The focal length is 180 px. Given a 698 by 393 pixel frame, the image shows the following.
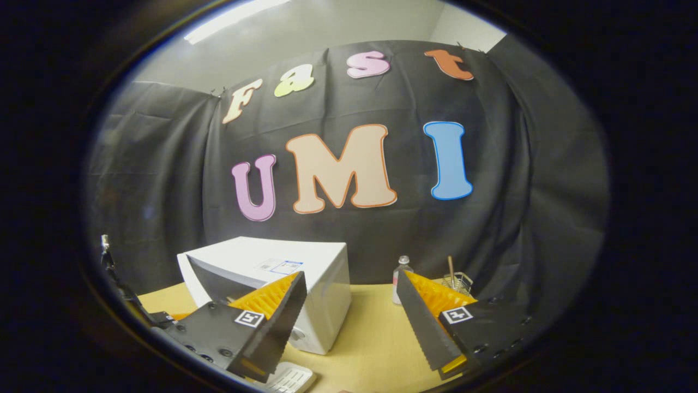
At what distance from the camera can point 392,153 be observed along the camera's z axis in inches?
21.49

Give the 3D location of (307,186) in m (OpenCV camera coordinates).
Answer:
(-0.152, -0.054, 0.606)

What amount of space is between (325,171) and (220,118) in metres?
0.906

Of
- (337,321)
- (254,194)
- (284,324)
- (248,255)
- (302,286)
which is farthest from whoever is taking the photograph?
(254,194)

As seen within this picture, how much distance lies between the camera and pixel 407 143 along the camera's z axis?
0.534 meters

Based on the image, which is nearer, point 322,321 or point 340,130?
point 322,321

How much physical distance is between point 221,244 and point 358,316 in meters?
0.509

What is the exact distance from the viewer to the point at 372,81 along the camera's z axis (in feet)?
1.809

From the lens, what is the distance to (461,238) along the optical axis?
0.518 m

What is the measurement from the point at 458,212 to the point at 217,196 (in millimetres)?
1113

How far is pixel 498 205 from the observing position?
476mm

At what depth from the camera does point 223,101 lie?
762 mm

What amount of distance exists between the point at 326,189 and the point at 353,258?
0.290 meters

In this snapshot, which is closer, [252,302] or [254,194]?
[252,302]

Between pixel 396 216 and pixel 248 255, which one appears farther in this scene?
pixel 396 216

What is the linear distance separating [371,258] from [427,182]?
13.84 inches

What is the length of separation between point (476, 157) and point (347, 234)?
1.847 feet

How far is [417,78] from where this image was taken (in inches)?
19.97

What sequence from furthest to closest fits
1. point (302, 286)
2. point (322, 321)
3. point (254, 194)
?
point (254, 194)
point (322, 321)
point (302, 286)

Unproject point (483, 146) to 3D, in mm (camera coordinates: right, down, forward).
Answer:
(488, -224, 475)

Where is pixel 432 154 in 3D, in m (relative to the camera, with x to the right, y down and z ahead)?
(0.274, -0.172, 0.521)

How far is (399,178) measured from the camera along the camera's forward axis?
1.796 ft

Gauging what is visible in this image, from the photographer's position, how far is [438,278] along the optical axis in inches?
21.39
